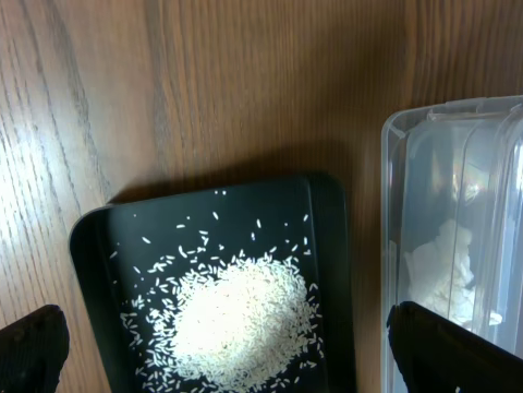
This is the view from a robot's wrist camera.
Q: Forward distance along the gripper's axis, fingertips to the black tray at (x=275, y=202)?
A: Something like 7.0 in.
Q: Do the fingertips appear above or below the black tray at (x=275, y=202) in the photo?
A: In the photo, the fingertips are below the black tray at (x=275, y=202).
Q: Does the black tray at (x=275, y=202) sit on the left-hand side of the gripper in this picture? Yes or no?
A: no
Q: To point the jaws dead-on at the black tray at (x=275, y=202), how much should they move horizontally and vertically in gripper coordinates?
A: It's 1.5 in to the right and 2.2 in down in the gripper's frame.
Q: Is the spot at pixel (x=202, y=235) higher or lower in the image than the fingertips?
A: In the image, the spot at pixel (x=202, y=235) appears higher than the fingertips.
